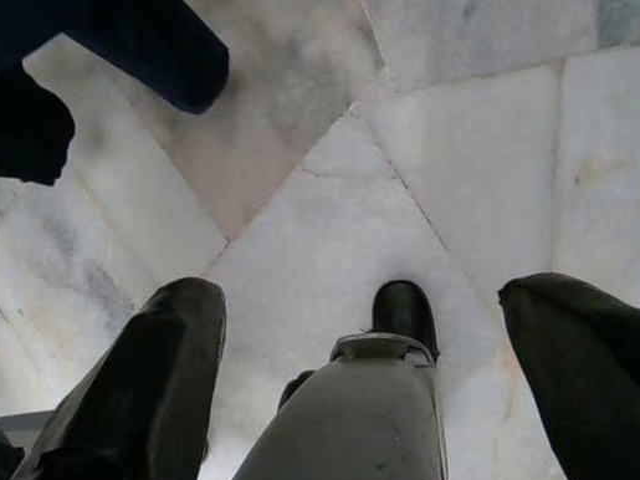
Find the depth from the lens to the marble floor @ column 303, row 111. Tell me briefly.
I'd estimate 63.3 centimeters.

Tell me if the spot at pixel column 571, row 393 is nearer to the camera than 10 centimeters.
Yes

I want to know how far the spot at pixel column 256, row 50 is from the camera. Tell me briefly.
Looks like 64.2 centimeters.

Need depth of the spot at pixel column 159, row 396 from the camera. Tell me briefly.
Roughly 6.3 centimeters from the viewpoint.

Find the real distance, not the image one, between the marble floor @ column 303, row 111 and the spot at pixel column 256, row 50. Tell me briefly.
About 10.3 centimeters, straight-line.

